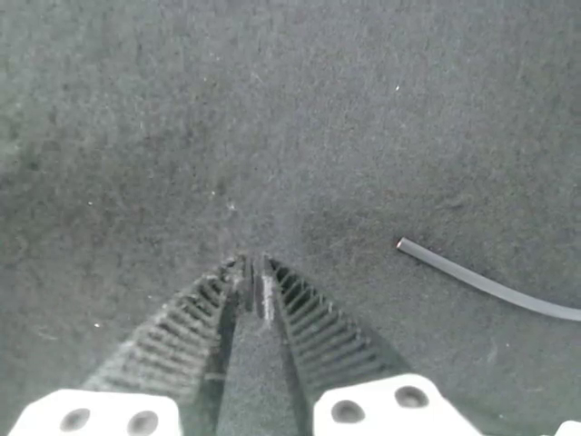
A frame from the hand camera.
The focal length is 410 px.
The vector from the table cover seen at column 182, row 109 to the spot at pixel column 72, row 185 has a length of 4.8 centimetres.
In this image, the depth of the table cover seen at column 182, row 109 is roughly 14.4 centimetres.
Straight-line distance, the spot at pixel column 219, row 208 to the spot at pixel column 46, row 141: 6.4 centimetres.
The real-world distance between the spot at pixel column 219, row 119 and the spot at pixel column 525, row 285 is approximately 12.9 centimetres.
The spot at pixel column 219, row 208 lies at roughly 15.0 centimetres from the camera.
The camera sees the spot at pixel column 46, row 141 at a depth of 14.6 centimetres.
